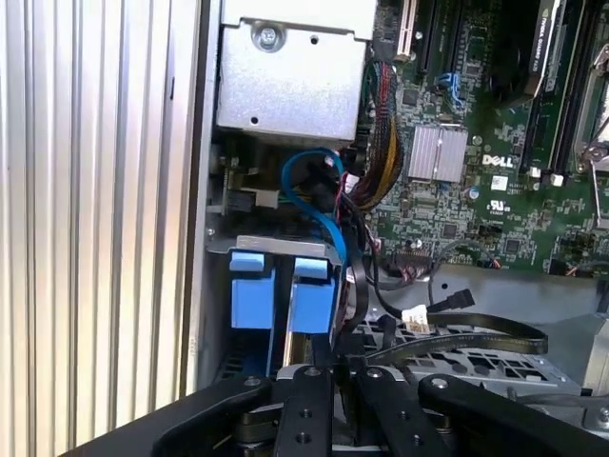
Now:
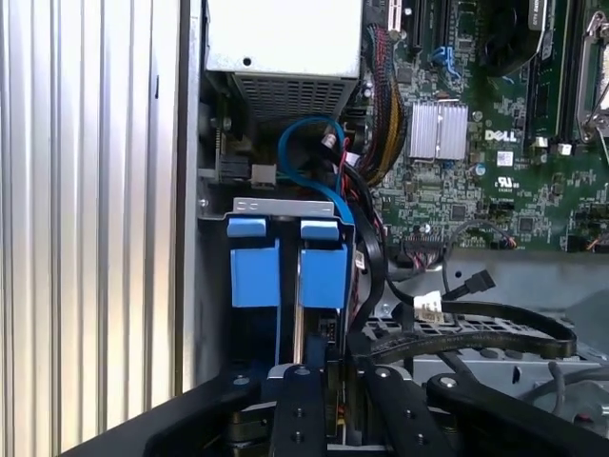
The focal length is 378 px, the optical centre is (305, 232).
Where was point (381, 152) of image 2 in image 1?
[377, 183]
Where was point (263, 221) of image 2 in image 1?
[261, 258]
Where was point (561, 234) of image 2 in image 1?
[545, 257]
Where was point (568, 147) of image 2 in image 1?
[560, 178]
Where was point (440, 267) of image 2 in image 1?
[427, 278]
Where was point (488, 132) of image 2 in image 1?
[486, 157]
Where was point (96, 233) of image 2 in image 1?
[111, 226]
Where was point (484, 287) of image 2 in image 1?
[465, 304]
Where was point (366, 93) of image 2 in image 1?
[371, 114]
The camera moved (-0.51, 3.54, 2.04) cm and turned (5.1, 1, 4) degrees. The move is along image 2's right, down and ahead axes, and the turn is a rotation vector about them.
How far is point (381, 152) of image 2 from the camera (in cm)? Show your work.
Match in image 1: (377, 183)
Lens distortion: small
Without the rotation = (377, 183) rotated by (-5.1, -1, -4) degrees = (367, 212)
Shift in y = 212 − 152 = 60 px
Pixels from centre = 212 − 232 = -20 px
Depth = (focal length × move down − pixels from centre × move ahead) / shift = (378 × 3.54 − (-20) × 2.04) / 60 = (1338.12 − (-40.8)) / 60 = 1378.92 / 60 = 23.0 cm
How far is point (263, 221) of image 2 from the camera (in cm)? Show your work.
Match in image 1: (261, 258)
Lens distortion: small
Without the rotation = (261, 258) rotated by (-5.1, -1, -4) degrees = (257, 295)
Shift in y = 295 − 221 = 74 px
Pixels from centre = 295 − 232 = 63 px
Depth = (focal length × move down − pixels from centre × move ahead) / shift = (378 × 3.54 − 63 × 2.04) / 74 = (1338.12 − 128.52) / 74 = 1209.6 / 74 = 16.3 cm
